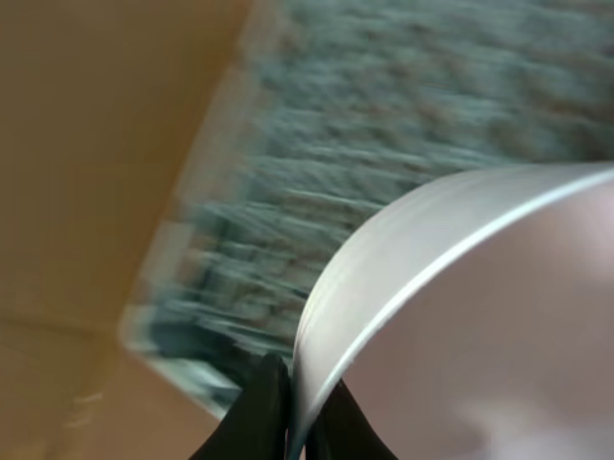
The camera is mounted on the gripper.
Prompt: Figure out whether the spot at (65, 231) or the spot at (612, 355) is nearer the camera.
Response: spot at (612, 355)

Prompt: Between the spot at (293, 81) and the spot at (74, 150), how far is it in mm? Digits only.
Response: 295

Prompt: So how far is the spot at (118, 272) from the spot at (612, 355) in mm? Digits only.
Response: 607

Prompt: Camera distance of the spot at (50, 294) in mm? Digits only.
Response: 540

